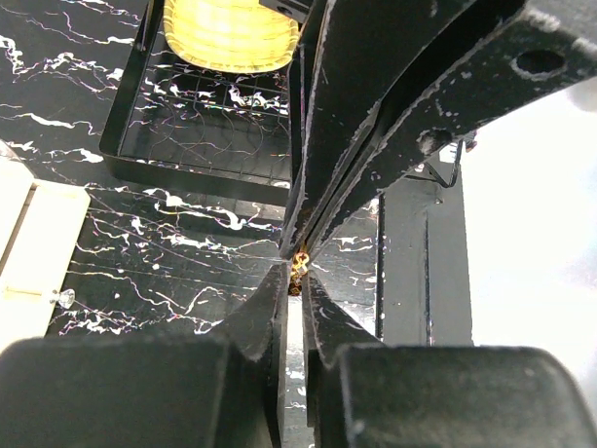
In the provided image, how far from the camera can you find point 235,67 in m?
0.465

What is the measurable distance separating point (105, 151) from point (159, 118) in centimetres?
10.9

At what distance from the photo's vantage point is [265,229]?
45.9 centimetres

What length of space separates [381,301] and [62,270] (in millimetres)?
352

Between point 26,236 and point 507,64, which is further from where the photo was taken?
point 26,236

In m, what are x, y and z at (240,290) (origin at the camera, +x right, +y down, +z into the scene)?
(-0.066, 0.075, 0.428)

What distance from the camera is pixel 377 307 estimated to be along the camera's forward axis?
0.455m

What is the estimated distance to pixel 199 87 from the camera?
1.671 feet

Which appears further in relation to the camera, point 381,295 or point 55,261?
point 381,295

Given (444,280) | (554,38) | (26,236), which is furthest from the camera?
(444,280)

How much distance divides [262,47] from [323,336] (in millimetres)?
501

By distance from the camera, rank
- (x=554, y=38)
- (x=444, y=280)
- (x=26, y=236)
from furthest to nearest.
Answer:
(x=444, y=280), (x=26, y=236), (x=554, y=38)

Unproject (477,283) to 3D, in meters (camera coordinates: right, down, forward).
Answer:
(0.234, 0.078, 0.490)

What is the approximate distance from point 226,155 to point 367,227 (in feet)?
0.661

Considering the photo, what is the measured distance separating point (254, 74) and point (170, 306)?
1.093 ft

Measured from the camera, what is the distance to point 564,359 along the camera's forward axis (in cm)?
3.3

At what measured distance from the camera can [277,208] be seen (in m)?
0.471

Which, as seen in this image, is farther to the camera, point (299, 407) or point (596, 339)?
point (596, 339)

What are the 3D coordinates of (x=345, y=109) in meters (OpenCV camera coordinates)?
(0.012, -0.028, 0.095)

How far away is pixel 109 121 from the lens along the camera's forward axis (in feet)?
1.288

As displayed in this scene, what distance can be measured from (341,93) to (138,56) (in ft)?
1.446

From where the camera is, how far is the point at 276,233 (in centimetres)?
46.0

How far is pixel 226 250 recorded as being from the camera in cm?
44.1
